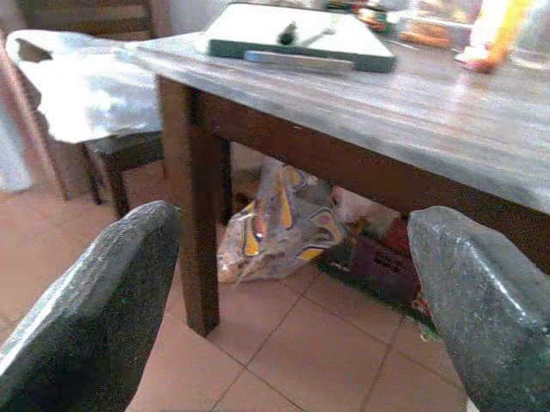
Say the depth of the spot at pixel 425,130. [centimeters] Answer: 33.7 cm.
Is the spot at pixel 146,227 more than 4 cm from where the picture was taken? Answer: Yes.
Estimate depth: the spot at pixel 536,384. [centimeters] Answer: 5.9 cm.
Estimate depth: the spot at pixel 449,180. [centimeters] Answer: 33.5 cm.
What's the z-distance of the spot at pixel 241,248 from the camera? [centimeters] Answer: 107.2 cm.
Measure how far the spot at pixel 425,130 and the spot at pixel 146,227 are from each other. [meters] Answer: 0.321 m.
